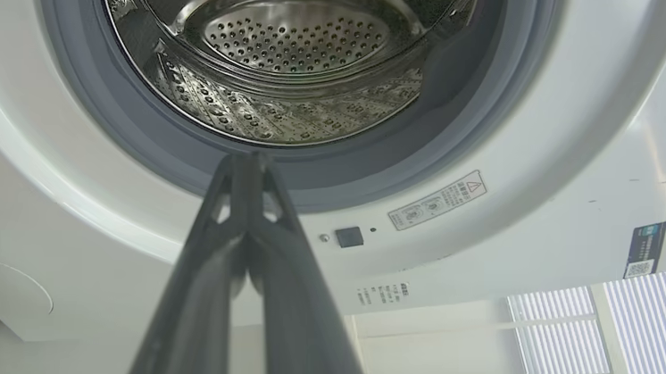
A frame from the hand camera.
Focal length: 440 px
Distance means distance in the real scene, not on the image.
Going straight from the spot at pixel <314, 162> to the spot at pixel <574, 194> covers 20.4 centimeters.
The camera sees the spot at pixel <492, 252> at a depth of 40.6 centimeters.
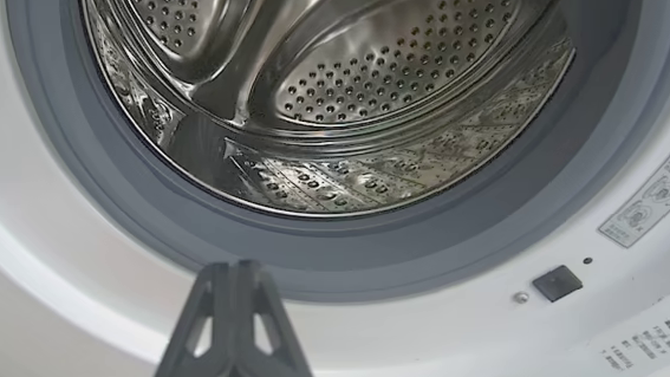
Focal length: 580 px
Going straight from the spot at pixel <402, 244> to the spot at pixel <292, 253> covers 7.4 centimeters.
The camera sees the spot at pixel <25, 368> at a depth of 41.2 centimeters.
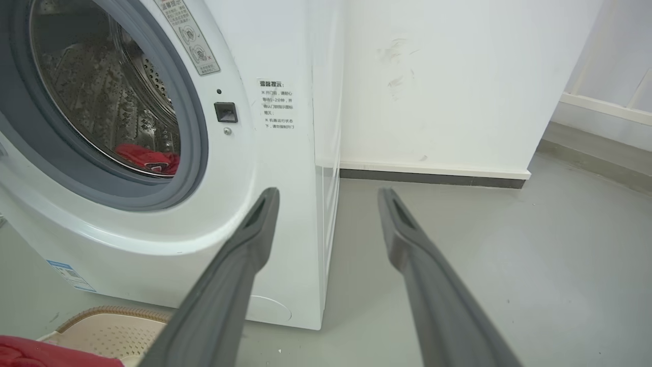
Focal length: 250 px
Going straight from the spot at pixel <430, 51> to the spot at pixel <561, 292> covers 70.9 centimeters.
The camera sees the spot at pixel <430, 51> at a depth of 70.4 centimeters.
